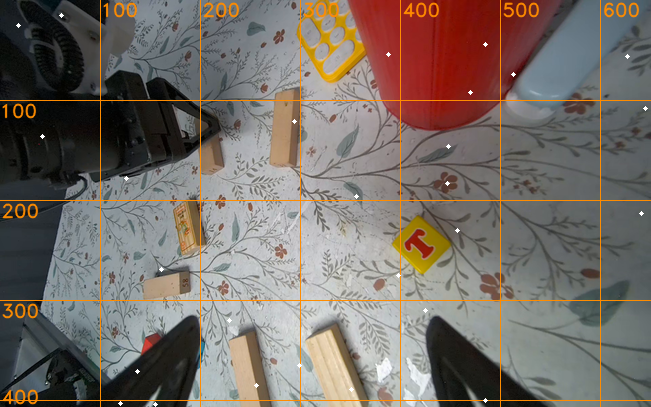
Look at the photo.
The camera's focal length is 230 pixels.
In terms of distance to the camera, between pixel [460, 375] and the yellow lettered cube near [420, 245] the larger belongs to the yellow lettered cube near [420, 245].
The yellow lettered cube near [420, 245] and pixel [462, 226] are 37 mm apart.
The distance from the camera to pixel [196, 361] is 87 mm.
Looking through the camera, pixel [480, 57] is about 111 mm away.
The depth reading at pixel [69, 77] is 167 mm.
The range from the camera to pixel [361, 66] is 224 mm.
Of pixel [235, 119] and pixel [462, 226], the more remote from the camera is pixel [235, 119].
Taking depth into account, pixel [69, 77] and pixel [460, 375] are 283 mm apart.
